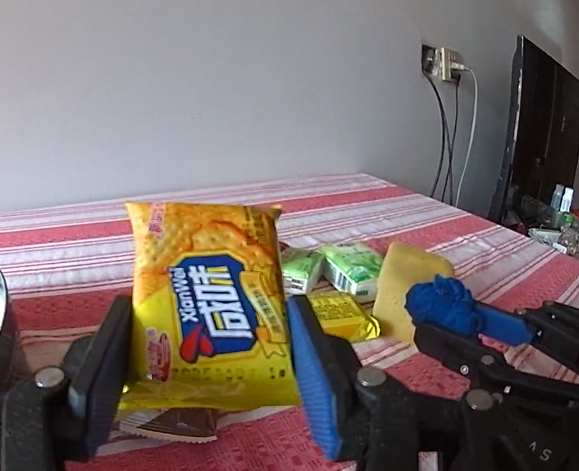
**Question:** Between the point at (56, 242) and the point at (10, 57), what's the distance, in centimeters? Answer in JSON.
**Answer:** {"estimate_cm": 27.1}

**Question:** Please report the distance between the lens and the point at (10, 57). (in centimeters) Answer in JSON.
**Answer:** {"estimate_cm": 36.2}

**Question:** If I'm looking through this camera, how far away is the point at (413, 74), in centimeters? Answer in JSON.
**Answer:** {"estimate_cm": 79.2}

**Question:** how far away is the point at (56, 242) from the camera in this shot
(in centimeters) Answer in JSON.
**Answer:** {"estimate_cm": 36.6}

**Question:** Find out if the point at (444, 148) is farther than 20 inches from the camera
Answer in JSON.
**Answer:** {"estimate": true}

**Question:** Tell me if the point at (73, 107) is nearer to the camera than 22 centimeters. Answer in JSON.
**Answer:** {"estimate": false}

